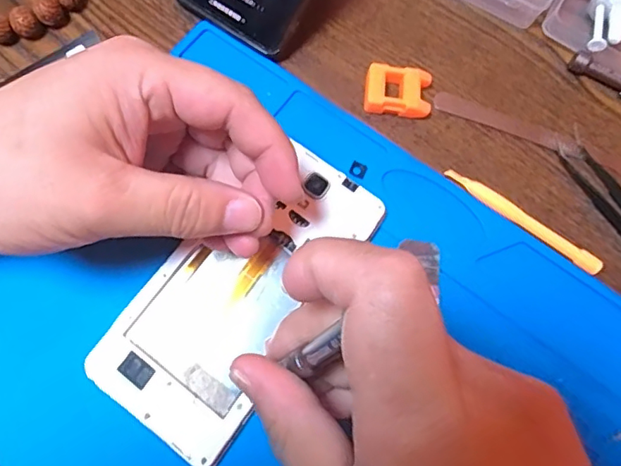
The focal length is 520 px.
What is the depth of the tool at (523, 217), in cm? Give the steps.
Edge pixels: (449, 170), (601, 271)
Actual span across the line of sight ≈ 9.1 cm
Span in pixels = sqrt((601 - 449)^2 + (271 - 170)^2) = 182 px
Distance from the camera = focal length * actual span / span in pixels = 520 * 9.1 / 182 = 26.0 cm
